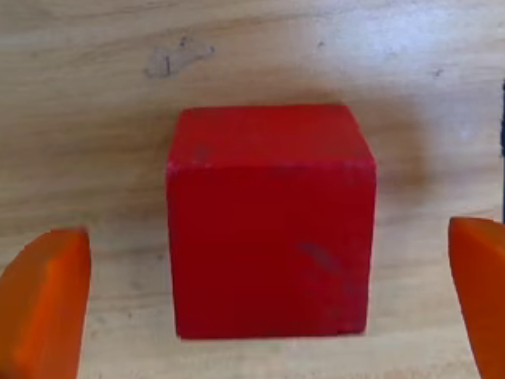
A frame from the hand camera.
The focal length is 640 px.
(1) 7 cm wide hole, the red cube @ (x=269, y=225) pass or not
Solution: yes
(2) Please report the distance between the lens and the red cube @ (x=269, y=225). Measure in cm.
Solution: 12.3
